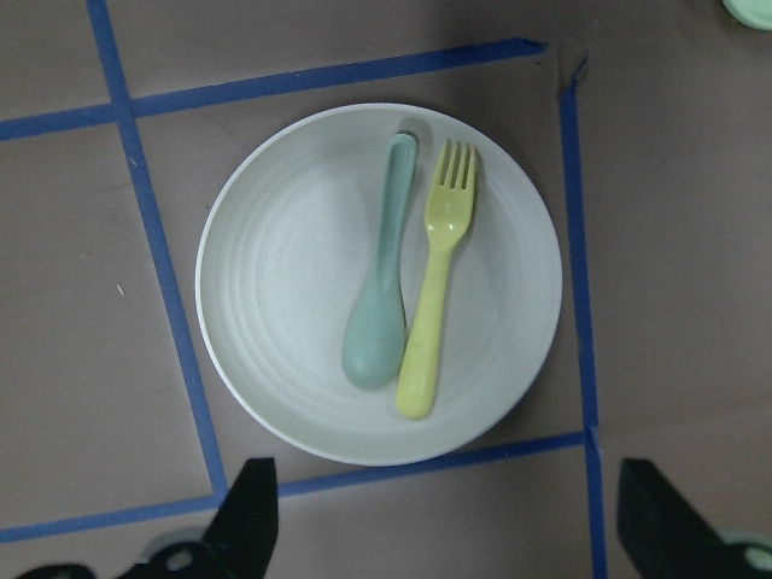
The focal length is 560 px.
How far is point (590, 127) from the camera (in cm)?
31.9
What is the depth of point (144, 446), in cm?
34.5
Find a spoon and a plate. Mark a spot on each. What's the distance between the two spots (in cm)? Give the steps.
Spoon: at (376, 334), depth ≈ 33.4 cm
Plate: at (291, 229), depth ≈ 31.9 cm
Gap across the image ≈ 7.8 cm
Depth gap = 33.4 − 31.9 = 1.5 cm
Distance = √(gap across the image² + depth gap²) = √(7.8² + 1.5²) = 7.9 cm
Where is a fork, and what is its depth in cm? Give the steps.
Pixel: (451, 193)
Opposite edges: (407, 416), (462, 144)
Size in pixels = √((462 − 407)² + (416 − 144)²) = 278 px
Real size ≈ 16.3 cm
Distance from the camera = focal length × real size ÷ size in pixels = 560 × 16.3 ÷ 278 = 32.8 cm
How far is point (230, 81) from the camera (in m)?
0.301
